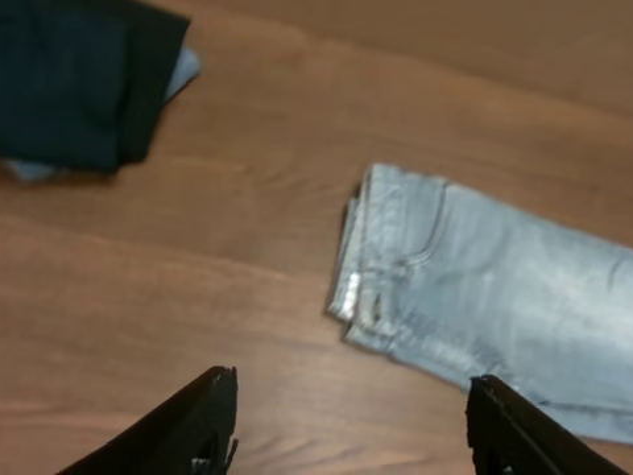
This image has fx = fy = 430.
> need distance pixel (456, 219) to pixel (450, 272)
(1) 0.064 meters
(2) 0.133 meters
1
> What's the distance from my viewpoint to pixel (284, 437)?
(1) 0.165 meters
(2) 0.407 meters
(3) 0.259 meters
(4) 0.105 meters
2
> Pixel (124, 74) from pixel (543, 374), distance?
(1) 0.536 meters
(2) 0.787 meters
1
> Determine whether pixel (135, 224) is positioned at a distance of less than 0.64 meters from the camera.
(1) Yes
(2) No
1
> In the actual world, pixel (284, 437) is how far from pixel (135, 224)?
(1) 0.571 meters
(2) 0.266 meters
2
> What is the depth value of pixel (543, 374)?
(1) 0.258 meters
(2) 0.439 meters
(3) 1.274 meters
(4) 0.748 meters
2
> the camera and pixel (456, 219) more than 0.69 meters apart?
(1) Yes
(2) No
2
